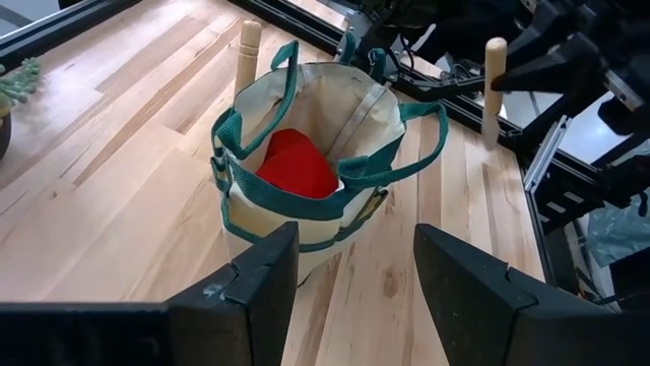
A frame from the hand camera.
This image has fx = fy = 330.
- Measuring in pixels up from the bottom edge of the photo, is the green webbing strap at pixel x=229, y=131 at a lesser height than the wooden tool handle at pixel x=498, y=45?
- Yes.
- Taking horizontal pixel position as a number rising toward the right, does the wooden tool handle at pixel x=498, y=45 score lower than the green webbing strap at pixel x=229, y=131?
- No.
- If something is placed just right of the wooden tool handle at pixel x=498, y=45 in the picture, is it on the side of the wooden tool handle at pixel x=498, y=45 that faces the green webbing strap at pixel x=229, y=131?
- No.
